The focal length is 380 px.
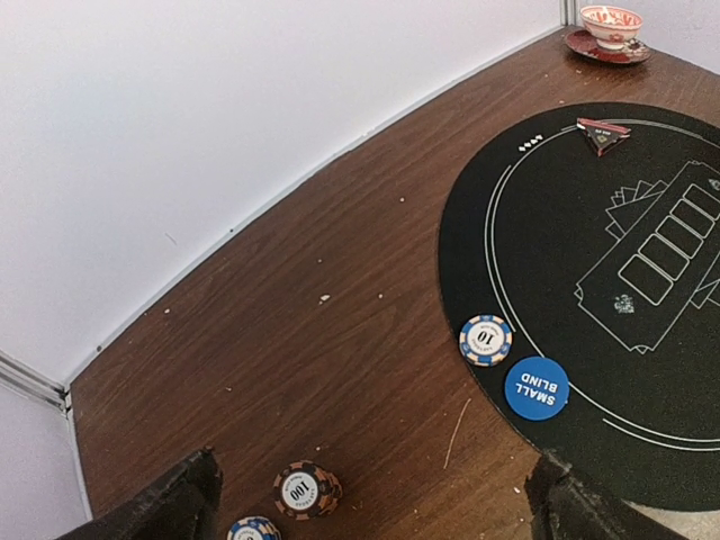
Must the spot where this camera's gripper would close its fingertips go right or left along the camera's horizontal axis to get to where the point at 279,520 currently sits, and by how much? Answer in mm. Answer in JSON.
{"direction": "left", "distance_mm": 72}

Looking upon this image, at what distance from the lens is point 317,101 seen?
0.45m

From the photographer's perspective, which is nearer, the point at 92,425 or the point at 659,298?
the point at 659,298

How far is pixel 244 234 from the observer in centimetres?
45.4

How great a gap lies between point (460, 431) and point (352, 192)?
293mm

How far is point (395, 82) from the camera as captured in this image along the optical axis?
49.6 cm

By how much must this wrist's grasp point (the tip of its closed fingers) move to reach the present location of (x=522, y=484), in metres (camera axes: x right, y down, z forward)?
(0.103, 0.086, 0.127)

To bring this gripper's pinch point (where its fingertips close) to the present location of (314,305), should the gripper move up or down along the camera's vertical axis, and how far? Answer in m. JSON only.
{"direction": "up", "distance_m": 0.030}

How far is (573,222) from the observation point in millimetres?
325

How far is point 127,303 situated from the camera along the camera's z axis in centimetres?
44.4

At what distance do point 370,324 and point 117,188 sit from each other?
32.6 cm

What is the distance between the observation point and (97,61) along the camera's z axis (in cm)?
26.9

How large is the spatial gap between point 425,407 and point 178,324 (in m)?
0.29

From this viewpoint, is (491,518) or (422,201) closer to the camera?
(491,518)

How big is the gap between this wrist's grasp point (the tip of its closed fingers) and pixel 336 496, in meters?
0.18

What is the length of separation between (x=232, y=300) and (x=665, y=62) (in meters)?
0.78

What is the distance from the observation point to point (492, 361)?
0.27 metres

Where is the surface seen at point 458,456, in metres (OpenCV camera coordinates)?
(0.062, 0.124, 0.245)

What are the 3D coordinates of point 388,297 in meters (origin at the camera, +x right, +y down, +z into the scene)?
(0.016, 0.014, 0.340)

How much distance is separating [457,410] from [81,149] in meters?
0.45

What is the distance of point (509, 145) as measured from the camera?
1.343 ft

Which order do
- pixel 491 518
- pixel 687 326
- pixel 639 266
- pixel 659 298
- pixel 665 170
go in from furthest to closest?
pixel 665 170, pixel 639 266, pixel 659 298, pixel 687 326, pixel 491 518

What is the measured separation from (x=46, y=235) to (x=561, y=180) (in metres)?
0.58

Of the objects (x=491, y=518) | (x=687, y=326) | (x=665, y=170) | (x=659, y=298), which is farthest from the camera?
(x=665, y=170)

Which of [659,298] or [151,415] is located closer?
[659,298]

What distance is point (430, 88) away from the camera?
53.2cm

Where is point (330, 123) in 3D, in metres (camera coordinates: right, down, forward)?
(-0.054, -0.213, 0.479)
